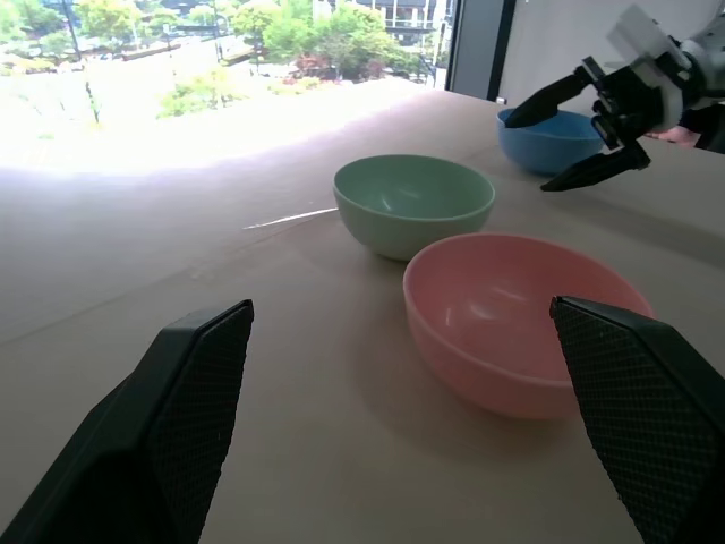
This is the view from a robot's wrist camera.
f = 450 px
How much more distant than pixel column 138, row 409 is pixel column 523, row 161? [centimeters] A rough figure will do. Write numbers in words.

Forty-four centimetres.

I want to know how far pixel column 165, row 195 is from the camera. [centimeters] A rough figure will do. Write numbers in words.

Forty-five centimetres.

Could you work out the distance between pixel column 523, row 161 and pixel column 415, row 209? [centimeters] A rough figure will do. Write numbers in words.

Eighteen centimetres.

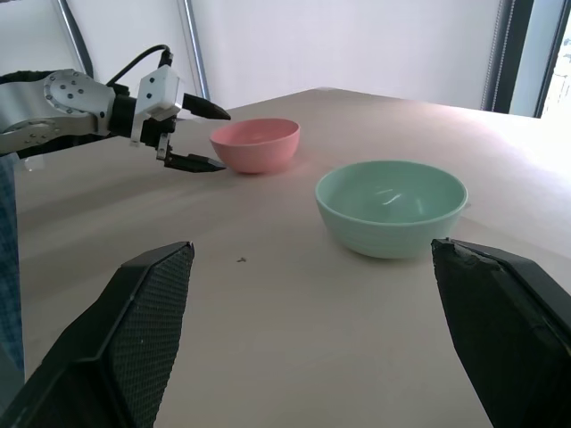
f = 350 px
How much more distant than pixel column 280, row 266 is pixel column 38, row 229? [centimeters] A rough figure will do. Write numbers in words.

Ten centimetres.

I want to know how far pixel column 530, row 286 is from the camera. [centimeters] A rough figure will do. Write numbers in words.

Seven centimetres.

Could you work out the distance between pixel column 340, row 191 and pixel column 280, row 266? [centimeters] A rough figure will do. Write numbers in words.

Ten centimetres.

